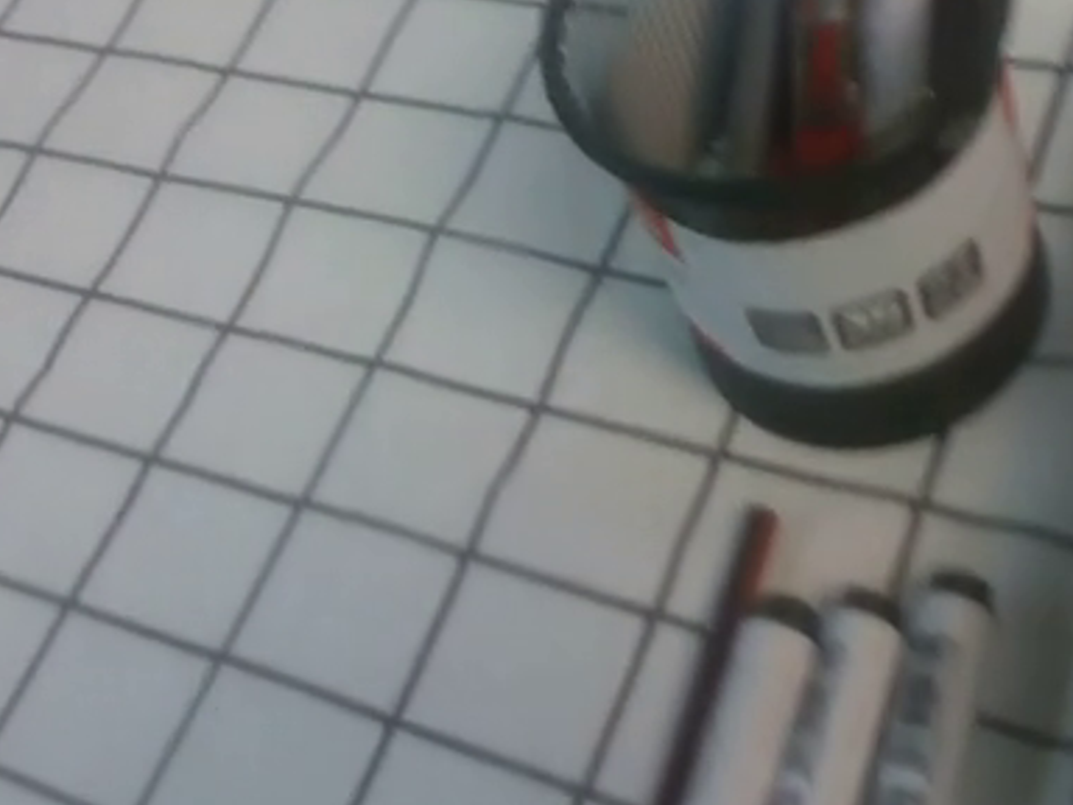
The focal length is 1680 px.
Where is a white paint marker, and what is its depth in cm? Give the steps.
Pixel: (769, 669)
Endpoints: (695, 779), (767, 803)
Apparent size = sqrt((767 - 695)^2 + (803 - 779)^2) = 76 px
Real size: about 1.5 cm
Distance = focal length * real size / apparent size = 1680 * 1.5 / 76 = 33.2 cm
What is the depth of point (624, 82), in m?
0.337
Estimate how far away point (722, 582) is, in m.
0.369
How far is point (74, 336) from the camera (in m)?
0.473
